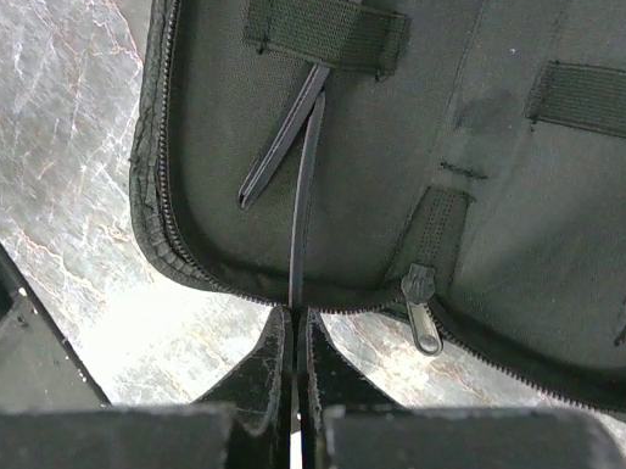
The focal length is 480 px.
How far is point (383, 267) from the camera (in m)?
0.15
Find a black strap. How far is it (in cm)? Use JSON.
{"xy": [319, 28], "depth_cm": 13.0}
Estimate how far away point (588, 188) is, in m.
0.13
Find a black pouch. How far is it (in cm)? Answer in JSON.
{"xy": [451, 144], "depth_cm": 13.9}
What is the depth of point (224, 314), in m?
0.20
